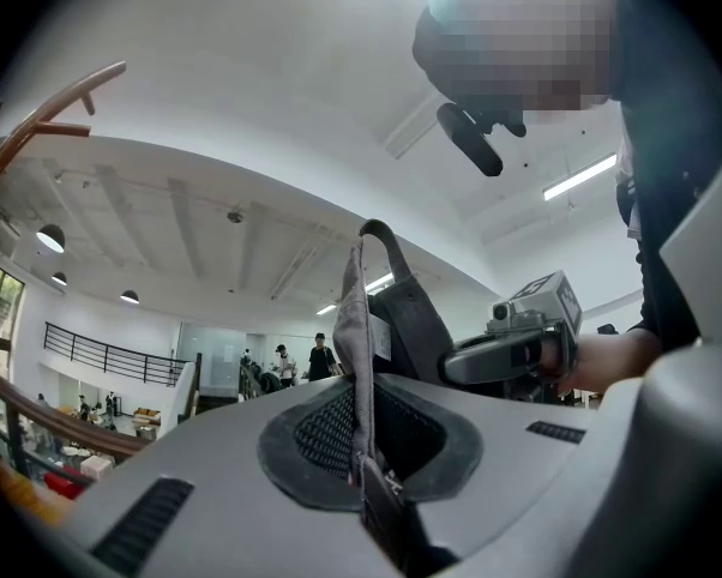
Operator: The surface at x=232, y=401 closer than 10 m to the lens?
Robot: Yes.
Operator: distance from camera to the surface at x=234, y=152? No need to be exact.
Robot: About 0.8 m.
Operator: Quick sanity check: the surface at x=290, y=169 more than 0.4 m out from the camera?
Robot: Yes.
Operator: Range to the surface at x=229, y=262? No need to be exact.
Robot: About 3.7 m.
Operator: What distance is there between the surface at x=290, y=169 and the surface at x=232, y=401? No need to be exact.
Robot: About 7.1 m.
